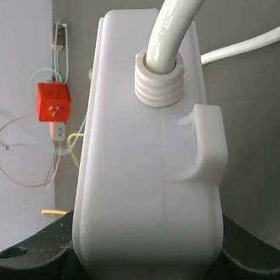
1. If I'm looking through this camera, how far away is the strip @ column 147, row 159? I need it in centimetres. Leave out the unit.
7.5
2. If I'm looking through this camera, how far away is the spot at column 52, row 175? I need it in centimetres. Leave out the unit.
96.4
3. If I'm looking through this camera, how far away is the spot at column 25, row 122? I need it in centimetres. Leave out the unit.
92.1
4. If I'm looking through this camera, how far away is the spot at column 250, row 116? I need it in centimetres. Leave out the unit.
20.9
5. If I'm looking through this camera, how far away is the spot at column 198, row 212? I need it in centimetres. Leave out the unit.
6.9
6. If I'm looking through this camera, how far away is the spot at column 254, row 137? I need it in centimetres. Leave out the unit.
20.5
